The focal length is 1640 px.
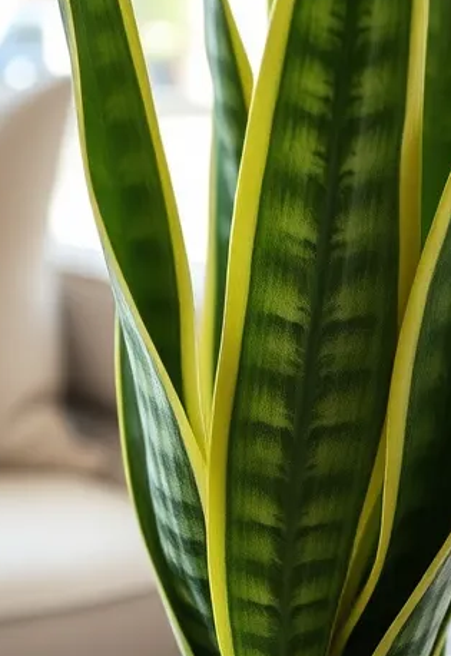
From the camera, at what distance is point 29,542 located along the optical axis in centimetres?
173

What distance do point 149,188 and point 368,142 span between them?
0.40 feet

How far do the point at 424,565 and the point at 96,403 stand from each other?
154cm

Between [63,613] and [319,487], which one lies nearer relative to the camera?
[319,487]

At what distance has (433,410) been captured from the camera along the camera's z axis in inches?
25.6

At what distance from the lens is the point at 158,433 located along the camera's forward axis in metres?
0.67

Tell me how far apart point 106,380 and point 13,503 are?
33 cm

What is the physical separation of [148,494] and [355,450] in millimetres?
129

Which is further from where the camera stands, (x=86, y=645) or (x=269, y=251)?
(x=86, y=645)

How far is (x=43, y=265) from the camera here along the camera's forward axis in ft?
6.78

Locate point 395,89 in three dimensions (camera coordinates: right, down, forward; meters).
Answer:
(0.06, -0.09, 0.59)

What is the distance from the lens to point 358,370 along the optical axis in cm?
63

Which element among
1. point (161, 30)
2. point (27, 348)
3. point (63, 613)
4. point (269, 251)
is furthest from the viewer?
point (161, 30)

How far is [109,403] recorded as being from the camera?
2.16 m

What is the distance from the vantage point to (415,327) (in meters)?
0.60

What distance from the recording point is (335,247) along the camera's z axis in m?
0.60

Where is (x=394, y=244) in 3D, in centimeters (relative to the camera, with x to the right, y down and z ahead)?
(6, -3, 62)

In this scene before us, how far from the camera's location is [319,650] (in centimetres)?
66

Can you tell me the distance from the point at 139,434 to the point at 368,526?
0.13 metres

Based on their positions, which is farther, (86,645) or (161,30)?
(161,30)

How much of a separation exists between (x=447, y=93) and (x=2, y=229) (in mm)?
1325

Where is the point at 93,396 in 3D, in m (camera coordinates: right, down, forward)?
(-0.18, 0.09, 2.20)

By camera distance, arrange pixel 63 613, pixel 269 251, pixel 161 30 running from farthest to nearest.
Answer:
pixel 161 30
pixel 63 613
pixel 269 251
